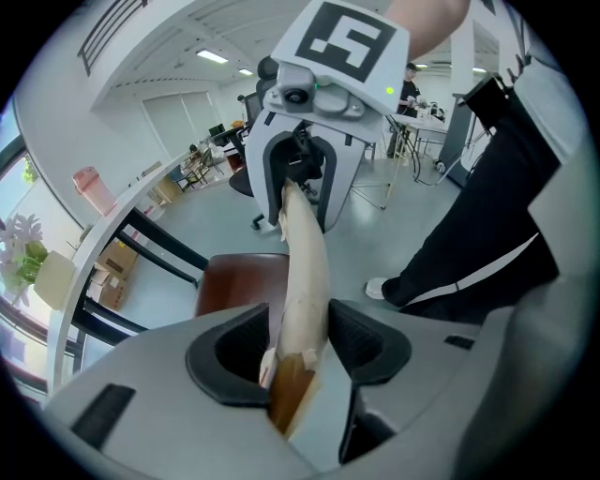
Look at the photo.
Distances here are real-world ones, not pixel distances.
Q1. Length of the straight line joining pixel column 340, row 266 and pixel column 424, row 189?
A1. about 1.255 meters

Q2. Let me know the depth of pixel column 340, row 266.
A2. about 0.834 meters

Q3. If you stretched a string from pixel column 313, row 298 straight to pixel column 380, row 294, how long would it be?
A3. about 0.769 meters

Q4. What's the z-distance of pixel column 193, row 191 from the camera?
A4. about 2.176 meters

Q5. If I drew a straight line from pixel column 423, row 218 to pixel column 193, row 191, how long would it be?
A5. about 3.241 meters

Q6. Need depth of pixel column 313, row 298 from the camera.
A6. about 0.084 meters

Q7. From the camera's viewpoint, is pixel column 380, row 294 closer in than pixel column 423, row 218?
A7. yes

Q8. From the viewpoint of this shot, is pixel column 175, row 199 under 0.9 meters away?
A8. no

